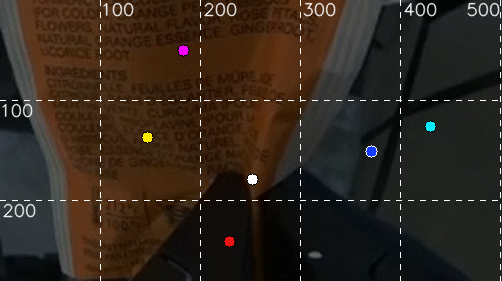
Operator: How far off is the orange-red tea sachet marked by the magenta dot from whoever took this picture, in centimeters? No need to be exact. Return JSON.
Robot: {"estimate_cm": 10}
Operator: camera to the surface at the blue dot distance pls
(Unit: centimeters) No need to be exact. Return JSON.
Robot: {"estimate_cm": 269}
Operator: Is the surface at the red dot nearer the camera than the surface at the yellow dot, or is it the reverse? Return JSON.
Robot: {"estimate": "surface at the red dot"}
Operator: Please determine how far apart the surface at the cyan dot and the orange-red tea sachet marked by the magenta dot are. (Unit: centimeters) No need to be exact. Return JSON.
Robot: {"estimate_cm": 235}
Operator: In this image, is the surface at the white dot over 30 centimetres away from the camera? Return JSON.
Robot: {"estimate": false}
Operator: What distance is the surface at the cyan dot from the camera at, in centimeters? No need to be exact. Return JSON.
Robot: {"estimate_cm": 235}
